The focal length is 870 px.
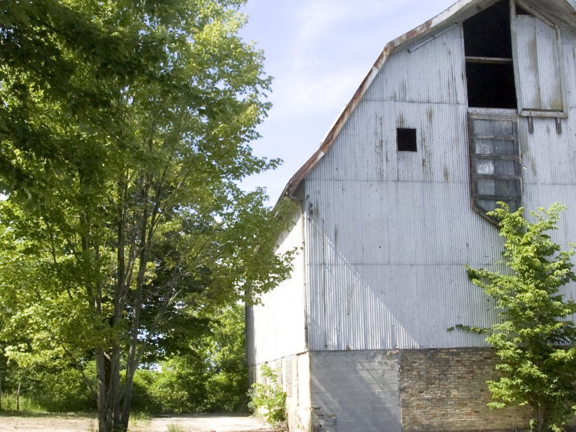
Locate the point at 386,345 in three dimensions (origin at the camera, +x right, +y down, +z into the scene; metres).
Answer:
(2.19, 2.85, 19.23)

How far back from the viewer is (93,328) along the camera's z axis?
14.4 meters

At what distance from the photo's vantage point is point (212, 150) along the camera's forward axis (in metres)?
15.4

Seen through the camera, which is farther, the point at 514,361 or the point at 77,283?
the point at 514,361

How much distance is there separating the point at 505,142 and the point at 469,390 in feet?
19.1

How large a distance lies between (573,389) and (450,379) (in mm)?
2734

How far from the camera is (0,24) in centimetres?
743

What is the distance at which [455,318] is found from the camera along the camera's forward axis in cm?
1954

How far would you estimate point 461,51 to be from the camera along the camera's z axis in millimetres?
20374

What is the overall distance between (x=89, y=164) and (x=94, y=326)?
5.75 metres

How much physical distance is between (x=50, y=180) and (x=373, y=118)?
455 inches

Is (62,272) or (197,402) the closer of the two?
(62,272)

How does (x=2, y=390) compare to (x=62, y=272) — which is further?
(x=2, y=390)

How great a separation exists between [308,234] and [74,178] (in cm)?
1001

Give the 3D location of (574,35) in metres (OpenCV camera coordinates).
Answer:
(7.17, -4.51, 20.94)

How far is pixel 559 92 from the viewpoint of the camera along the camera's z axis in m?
20.5

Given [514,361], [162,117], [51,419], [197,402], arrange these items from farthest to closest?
[197,402] > [51,419] > [514,361] > [162,117]

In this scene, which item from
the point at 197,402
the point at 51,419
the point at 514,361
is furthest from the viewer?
the point at 197,402

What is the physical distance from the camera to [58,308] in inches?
569

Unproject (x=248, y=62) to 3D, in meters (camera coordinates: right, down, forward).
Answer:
(-0.71, -2.84, 16.15)

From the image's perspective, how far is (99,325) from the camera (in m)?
14.5

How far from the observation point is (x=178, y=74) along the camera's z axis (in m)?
11.3

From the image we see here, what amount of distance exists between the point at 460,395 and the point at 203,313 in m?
6.51
